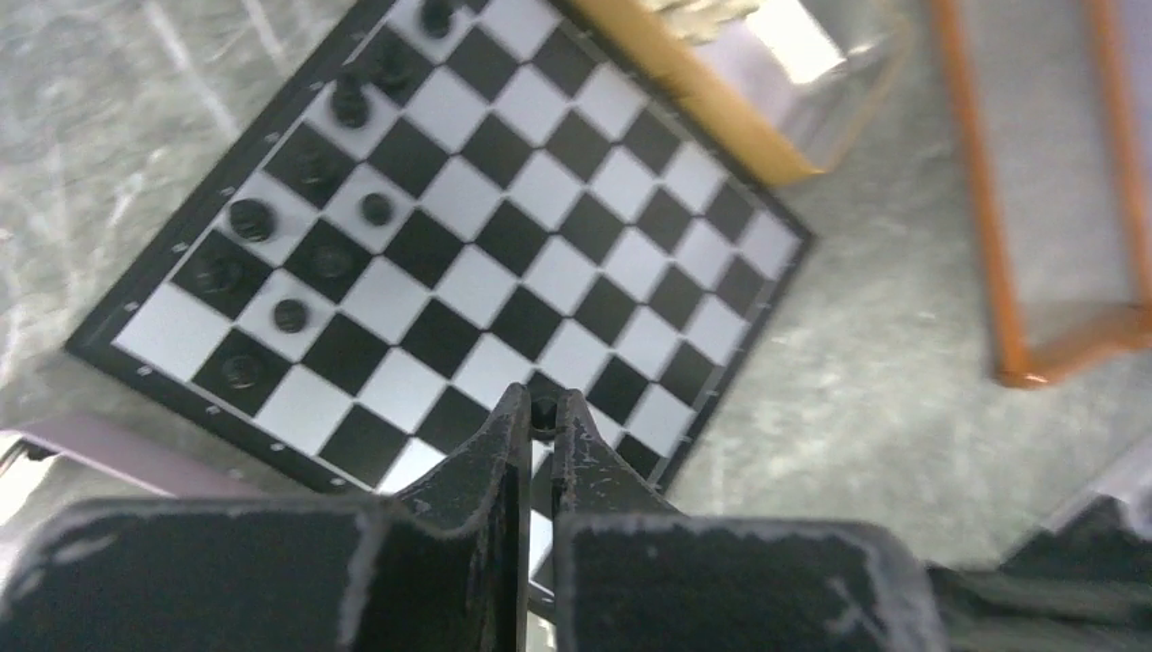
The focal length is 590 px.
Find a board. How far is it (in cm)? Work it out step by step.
Location: (469, 224)
Edges: (254, 122), (671, 476)
Span in the image = sqrt((671 - 254)**2 + (476 - 122)**2) = 547 px
Real span ~ 28.0 cm
Distance = focal length * real span / span in the image = 590 * 28.0 / 547 = 30.2 cm
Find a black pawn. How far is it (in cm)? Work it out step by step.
Location: (250, 213)
Edges: (247, 198), (256, 242)
Span in the image = sqrt((256 - 247)**2 + (242 - 198)**2) = 45 px
Real span ~ 2.0 cm
Distance = focal length * real span / span in the image = 590 * 2.0 / 45 = 26.2 cm
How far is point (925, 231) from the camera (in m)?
0.428
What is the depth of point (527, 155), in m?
0.308
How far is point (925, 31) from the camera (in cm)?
42.3
